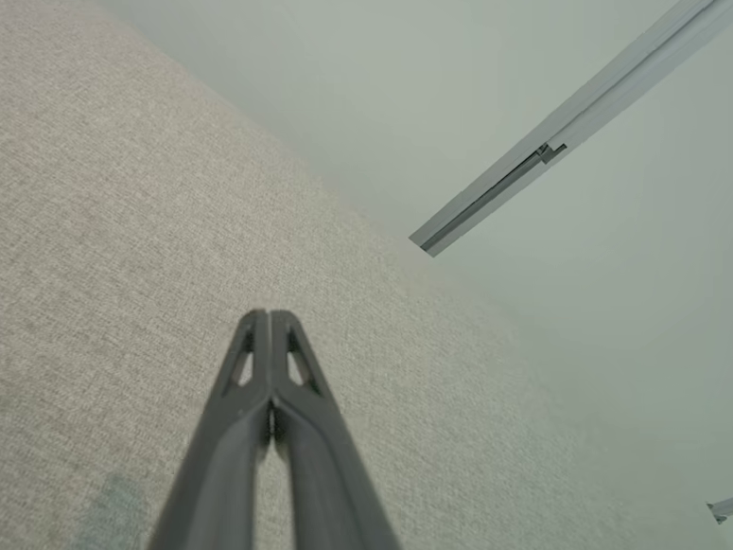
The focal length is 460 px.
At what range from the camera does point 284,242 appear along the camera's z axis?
0.937 feet

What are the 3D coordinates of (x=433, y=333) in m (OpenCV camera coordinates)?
(0.047, 0.043, 0.348)

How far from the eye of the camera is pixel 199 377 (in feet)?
0.59

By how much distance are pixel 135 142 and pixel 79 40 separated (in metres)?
0.11

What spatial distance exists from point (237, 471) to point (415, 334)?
0.879ft

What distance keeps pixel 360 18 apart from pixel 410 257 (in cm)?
36.4

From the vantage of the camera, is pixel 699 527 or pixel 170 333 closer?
pixel 170 333

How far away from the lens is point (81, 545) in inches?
4.72

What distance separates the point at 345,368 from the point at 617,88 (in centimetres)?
62.6

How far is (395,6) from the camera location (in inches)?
23.68

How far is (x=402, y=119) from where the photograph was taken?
68.7cm

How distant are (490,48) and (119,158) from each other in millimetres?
548

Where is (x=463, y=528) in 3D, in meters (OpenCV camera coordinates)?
(0.049, 0.128, 0.239)

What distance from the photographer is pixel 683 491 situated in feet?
1.95

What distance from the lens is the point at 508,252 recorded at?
829 mm

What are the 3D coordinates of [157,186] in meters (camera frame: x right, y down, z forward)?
(-0.110, -0.048, 0.233)

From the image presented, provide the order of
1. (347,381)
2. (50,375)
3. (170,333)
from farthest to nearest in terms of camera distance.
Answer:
(347,381)
(170,333)
(50,375)

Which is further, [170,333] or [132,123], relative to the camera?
[132,123]

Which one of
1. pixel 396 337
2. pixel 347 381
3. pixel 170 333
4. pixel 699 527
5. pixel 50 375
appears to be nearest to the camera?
pixel 50 375

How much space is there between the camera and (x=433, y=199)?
76.2 cm

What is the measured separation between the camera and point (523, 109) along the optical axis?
0.68m

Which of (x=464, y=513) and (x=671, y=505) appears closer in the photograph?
(x=464, y=513)

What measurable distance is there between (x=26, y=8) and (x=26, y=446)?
0.29 metres
